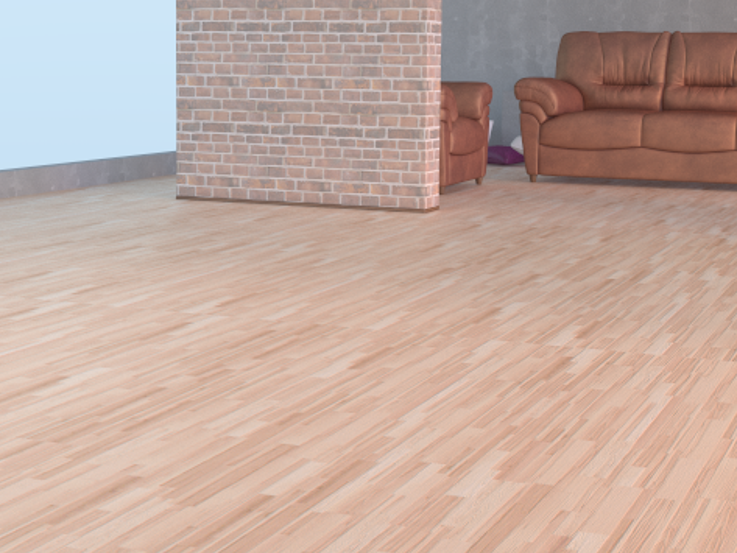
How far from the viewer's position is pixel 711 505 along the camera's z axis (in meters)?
2.39

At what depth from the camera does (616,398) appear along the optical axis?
124 inches

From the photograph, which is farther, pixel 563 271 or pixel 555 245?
pixel 555 245

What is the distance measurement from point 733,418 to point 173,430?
1187 millimetres

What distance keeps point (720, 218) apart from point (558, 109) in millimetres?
1983

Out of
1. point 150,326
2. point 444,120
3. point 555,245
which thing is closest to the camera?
point 150,326

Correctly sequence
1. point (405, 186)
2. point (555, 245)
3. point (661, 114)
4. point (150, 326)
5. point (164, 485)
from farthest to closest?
point (661, 114), point (405, 186), point (555, 245), point (150, 326), point (164, 485)

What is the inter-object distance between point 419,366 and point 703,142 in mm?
5127

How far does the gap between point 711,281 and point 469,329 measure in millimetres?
1281

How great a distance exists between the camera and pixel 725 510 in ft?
7.78

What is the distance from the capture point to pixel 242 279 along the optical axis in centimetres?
476

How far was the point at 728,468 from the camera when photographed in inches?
103

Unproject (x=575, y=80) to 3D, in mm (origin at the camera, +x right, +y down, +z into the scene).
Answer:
(1375, -1302, 9070)

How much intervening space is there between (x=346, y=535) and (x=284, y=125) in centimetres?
499

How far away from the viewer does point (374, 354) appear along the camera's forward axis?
11.8 feet

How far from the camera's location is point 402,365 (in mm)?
3463

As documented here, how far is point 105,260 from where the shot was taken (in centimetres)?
516

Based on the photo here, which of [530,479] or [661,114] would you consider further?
[661,114]

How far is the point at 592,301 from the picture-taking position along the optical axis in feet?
14.4

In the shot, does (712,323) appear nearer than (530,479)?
No

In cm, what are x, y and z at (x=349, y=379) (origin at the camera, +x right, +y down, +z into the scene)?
(-4, 24, 331)

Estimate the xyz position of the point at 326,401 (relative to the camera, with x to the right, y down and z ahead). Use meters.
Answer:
(-0.09, 0.28, 3.10)

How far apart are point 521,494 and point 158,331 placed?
1.67 metres
